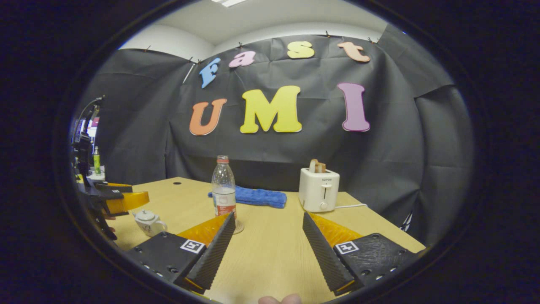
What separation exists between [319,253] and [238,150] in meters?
0.750

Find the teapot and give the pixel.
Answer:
[147,221]

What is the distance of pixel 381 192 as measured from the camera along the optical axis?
53.6 centimetres

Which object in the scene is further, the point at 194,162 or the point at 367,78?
the point at 194,162

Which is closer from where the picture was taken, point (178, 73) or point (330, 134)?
point (330, 134)

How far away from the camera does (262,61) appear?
80.4cm

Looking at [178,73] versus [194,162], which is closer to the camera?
[194,162]

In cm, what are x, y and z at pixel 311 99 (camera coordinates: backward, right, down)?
(-67.1, 22.2, -34.8)

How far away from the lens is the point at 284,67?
0.742 meters

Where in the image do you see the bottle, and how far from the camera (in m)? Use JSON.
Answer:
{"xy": [224, 194], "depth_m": 0.307}

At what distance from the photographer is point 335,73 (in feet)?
2.044

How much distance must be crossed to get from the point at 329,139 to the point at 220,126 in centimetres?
68.0

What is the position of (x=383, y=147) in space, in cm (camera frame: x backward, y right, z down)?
(-53.5, 59.4, -4.9)

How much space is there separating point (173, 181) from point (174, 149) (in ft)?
1.264

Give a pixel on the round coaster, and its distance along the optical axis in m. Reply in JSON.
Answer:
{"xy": [240, 228], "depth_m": 0.346}

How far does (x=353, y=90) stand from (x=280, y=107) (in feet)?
1.471

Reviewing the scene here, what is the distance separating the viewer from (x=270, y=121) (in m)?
0.732

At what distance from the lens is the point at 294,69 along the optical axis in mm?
718

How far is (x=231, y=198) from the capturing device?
318mm

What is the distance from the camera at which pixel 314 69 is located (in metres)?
0.674
